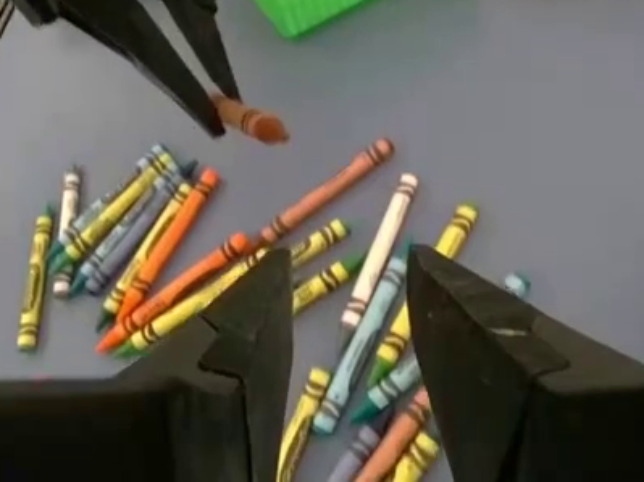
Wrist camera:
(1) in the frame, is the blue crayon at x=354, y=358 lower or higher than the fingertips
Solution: lower
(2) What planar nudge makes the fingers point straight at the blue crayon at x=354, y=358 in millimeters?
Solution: right: 12 and down: 86
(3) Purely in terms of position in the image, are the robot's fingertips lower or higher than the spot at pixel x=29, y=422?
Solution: higher
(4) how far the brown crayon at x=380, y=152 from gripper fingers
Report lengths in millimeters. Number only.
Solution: 164
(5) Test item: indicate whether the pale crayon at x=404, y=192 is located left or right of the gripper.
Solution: right
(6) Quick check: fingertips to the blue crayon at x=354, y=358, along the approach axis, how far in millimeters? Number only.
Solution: 83
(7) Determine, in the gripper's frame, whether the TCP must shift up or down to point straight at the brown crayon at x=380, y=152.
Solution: down
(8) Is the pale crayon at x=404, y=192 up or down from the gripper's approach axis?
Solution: down
